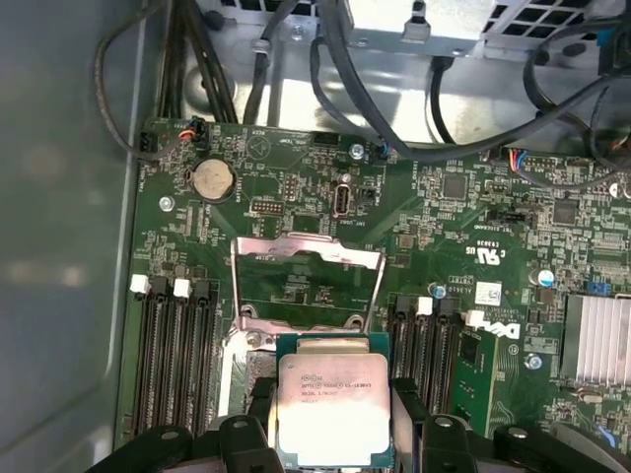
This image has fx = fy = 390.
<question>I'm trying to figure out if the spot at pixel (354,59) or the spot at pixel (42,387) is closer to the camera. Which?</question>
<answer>The spot at pixel (42,387)</answer>
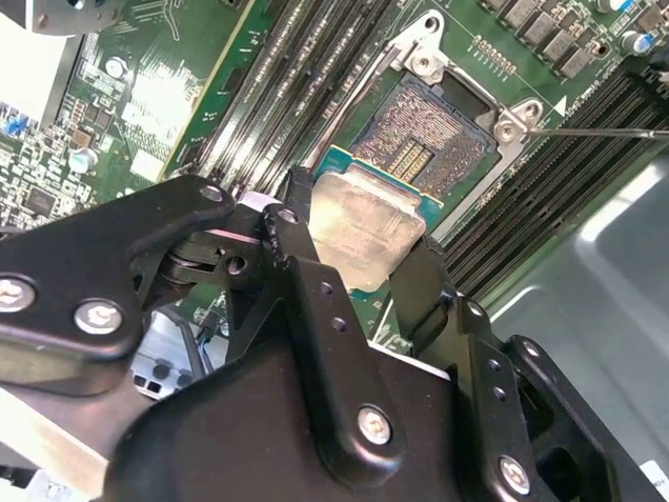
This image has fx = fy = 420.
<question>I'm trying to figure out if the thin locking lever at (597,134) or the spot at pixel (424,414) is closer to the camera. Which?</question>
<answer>The spot at pixel (424,414)</answer>
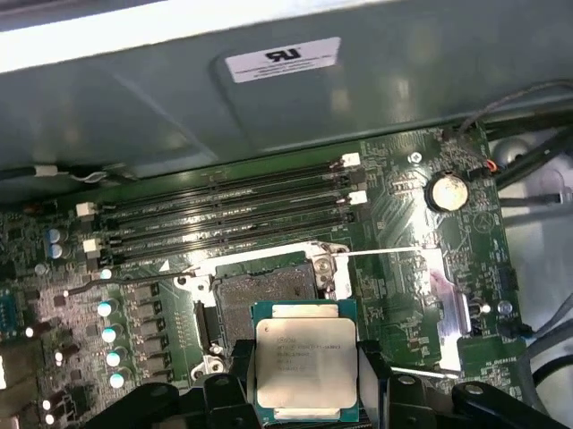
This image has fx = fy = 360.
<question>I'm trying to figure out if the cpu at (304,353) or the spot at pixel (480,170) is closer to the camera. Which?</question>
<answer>The cpu at (304,353)</answer>
